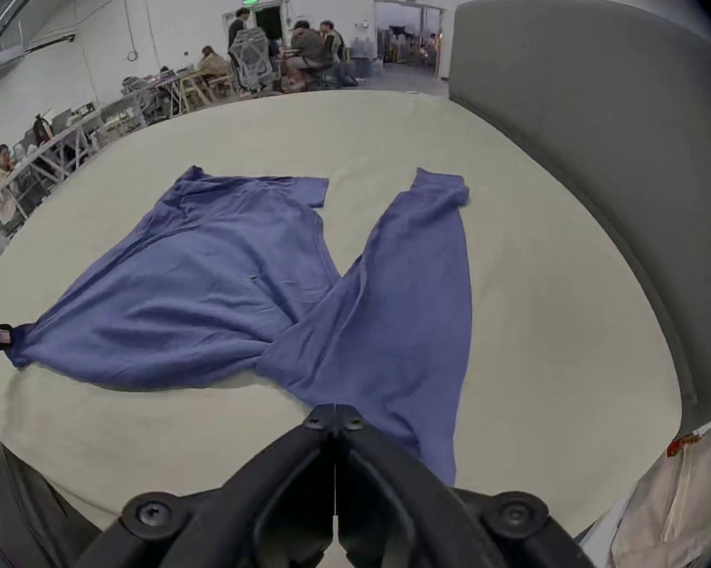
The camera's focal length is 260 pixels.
(1) Measure the surface at (x=482, y=436) to the surface at (x=300, y=307), straight line.
a. 203 mm
b. 295 mm
Solution: a
(2) Depth reading at the surface at (x=300, y=307)?
a. 250 mm
b. 119 mm
c. 172 mm
d. 82 mm
Solution: a
(3) As seen in the photo, which lies farther from the camera: the surface at (x=482, y=436) or the surface at (x=459, y=126)?
a. the surface at (x=482, y=436)
b. the surface at (x=459, y=126)
Solution: b
(4) Quick one: the surface at (x=135, y=128) nearer the lens than the surface at (x=526, y=343)?
a. Yes
b. No
Solution: b
